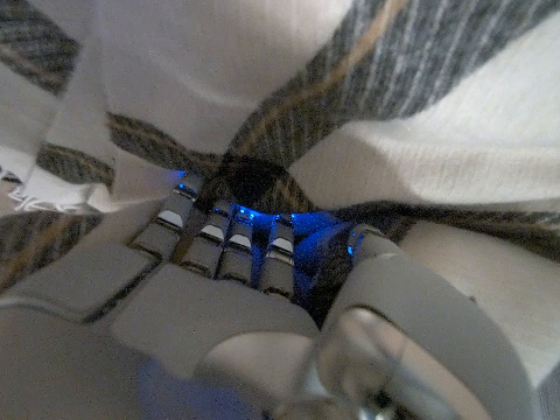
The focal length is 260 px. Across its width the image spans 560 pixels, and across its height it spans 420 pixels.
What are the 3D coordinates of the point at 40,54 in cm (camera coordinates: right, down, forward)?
(-9.5, -5.7, 9.7)

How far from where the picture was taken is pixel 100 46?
9.3 cm

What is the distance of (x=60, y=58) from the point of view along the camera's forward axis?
9.8cm

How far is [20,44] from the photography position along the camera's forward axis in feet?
0.30

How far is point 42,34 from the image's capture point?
0.292 ft

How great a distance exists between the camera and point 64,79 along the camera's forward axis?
0.11m

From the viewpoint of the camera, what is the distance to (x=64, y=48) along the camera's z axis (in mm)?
94

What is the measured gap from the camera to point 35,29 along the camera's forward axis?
8.8 centimetres

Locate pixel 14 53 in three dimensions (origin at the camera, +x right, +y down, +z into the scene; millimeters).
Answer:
(-106, -58, 96)

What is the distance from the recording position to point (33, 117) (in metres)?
0.13

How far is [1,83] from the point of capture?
111 mm

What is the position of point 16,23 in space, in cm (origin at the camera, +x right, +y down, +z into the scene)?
(-9.4, -6.1, 8.6)
